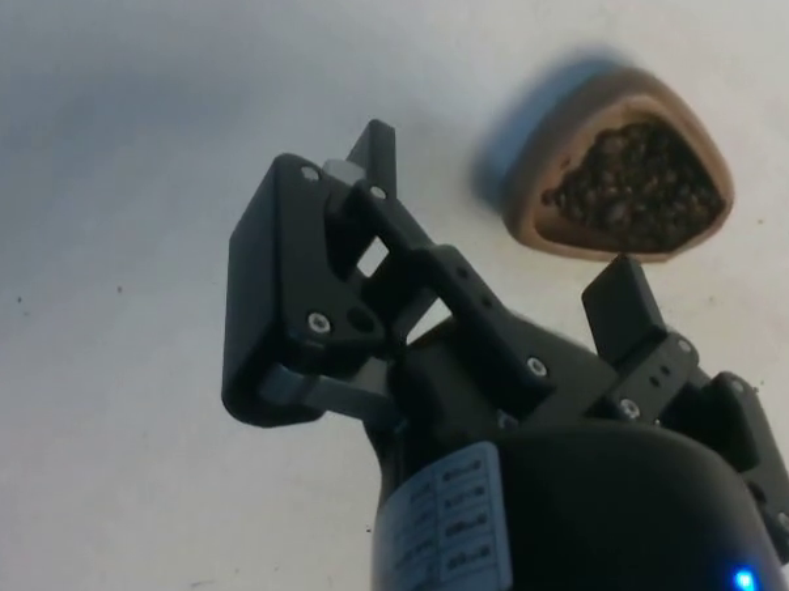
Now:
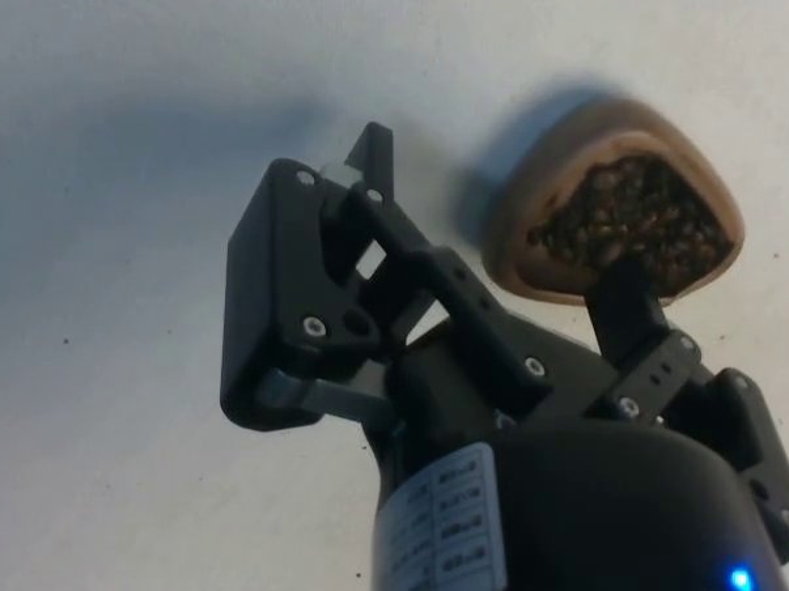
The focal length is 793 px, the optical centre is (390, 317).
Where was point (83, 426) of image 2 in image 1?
[121, 378]
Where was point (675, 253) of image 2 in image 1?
[673, 214]
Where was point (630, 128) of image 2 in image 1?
[638, 94]
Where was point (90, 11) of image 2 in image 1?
out of view
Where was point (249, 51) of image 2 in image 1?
[301, 19]
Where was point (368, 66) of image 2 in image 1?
[406, 34]
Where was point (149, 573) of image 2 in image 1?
[171, 528]
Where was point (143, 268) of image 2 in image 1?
[190, 223]
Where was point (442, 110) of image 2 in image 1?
[470, 77]
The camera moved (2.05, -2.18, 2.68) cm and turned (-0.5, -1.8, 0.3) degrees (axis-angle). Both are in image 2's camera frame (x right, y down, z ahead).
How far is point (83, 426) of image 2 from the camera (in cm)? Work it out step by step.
Same point in image 1: (121, 378)
Lens distortion: small
With the camera's turn undone = (121, 378) rotated by (0.5, 1.8, -0.3) degrees = (149, 372)
Parallax in x = 149 − 83 = 66 px
Pixels from centre = 149 − 390 = -241 px
Depth = (focal length × move right − pixels from centre × move ahead) / parallax = (793 × 2.05 − (-241) × 2.68) / 66 = (1625.65 − (-645.88)) / 66 = 2271.53 / 66 = 34.4 cm
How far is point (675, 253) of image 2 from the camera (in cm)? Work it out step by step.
Same point in image 1: (673, 214)
Lens distortion: small
With the camera's turn undone = (673, 214) rotated by (0.5, 1.8, -0.3) degrees = (701, 204)
Parallax in y = 204 − 253 = -49 px
Pixels from centre = 204 − 317 = -113 px
Depth = (focal length × move down − pixels from centre × move ahead) / parallax = (793 × (-2.18) − (-113) × 2.68) / (-49) = (-1728.74 − (-302.84)) / (-49) = -1425.9 / (-49) = 29.1 cm
